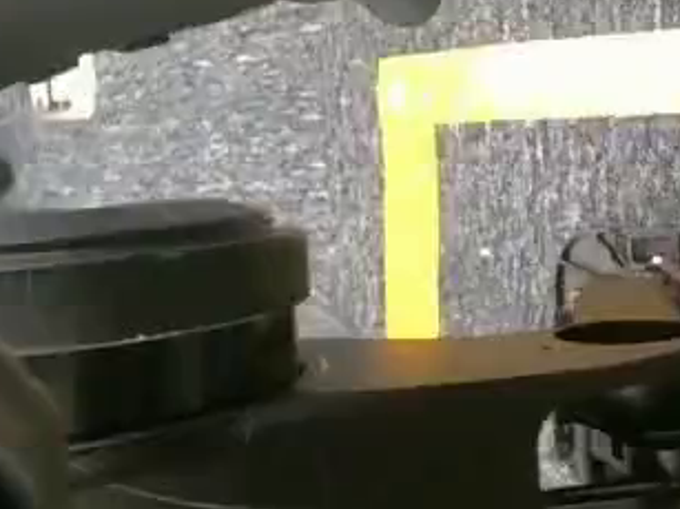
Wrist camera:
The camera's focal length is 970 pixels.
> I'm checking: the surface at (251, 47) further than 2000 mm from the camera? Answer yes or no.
No
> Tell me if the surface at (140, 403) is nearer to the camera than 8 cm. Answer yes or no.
No
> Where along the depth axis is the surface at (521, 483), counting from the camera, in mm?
That's 229 mm.
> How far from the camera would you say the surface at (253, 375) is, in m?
The surface at (253, 375) sits about 0.212 m away.
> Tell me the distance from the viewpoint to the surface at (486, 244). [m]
I'd estimate 0.760 m.
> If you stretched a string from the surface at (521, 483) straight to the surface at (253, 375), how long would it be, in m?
0.070 m
